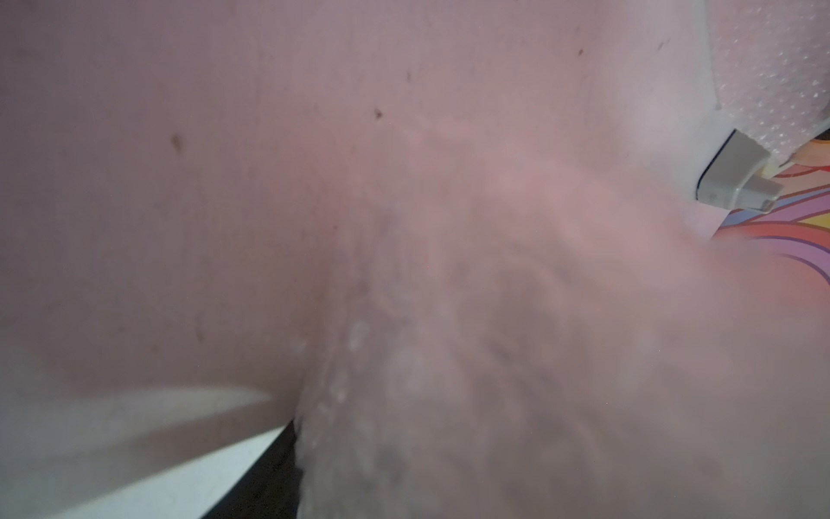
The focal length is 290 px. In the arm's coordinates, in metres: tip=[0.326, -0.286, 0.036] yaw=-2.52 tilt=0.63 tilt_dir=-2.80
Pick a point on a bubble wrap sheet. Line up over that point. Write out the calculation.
Bubble wrap sheet: pixel (750, 49)
Where the gripper would land: (383, 369)
Error right in the image ≈ 0.230 m
Error up in the image ≈ 0.087 m
Image right, in the arm's axes = (cos(yaw), sin(yaw)) = (cos(-2.52), sin(-2.52)) = (-0.813, -0.582)
Image up, in the arm's axes = (-sin(yaw), cos(yaw)) = (0.582, -0.813)
Move = error right × image right + error up × image up = 0.230 × (-0.813, -0.582) + 0.087 × (0.582, -0.813) = (-0.136, -0.205) m
New position = tip + move = (0.326, -0.286) + (-0.136, -0.205) = (0.190, -0.491) m
Distance to move = √((-0.136)² + (-0.205)²) = 0.246 m
Lined up already (within 0.02 m)? 0.246 ≥ 0.02, so no
